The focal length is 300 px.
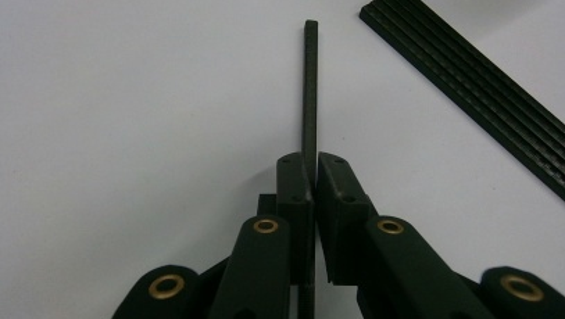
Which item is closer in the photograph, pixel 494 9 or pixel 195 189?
pixel 195 189

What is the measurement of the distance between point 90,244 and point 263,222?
0.070 meters

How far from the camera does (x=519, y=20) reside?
6.34 inches

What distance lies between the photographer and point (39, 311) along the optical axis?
0.094 metres

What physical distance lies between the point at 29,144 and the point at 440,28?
0.616 feet

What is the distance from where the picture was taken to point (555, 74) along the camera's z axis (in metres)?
0.147

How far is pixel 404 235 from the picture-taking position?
68mm

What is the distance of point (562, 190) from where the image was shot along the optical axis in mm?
120

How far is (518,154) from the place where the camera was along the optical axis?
12.5cm

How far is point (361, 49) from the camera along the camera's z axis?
144mm

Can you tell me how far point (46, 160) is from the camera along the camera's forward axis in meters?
0.113

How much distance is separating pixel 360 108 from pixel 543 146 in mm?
79

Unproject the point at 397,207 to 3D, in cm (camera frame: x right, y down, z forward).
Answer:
(4.4, 1.8, 11.5)

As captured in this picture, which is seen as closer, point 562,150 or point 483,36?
point 562,150

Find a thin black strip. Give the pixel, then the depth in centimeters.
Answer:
(308, 89), 12.9 centimeters

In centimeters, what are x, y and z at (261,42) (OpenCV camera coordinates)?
(-1.0, -5.5, 14.2)

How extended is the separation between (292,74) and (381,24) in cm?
5.2
